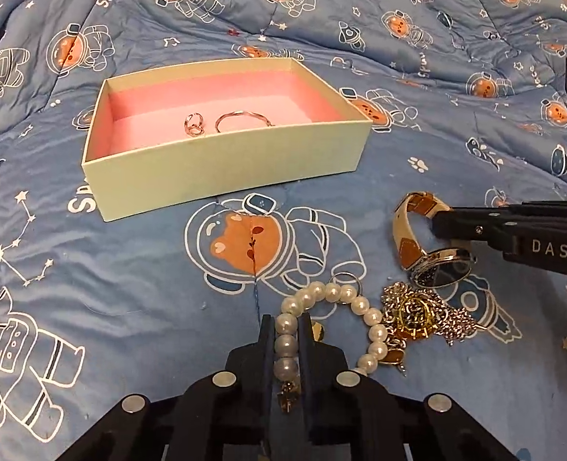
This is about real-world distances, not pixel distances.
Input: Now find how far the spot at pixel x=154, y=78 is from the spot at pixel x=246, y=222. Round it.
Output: 18 cm
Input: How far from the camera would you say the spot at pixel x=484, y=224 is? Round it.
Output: 14 cm
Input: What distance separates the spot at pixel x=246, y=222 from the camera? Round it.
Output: 19 cm
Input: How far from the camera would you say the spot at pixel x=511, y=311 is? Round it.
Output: 15 cm
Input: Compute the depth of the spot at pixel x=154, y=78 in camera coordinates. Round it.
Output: 24 cm
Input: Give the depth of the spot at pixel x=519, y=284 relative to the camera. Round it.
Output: 17 cm
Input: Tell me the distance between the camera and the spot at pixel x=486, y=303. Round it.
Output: 16 cm
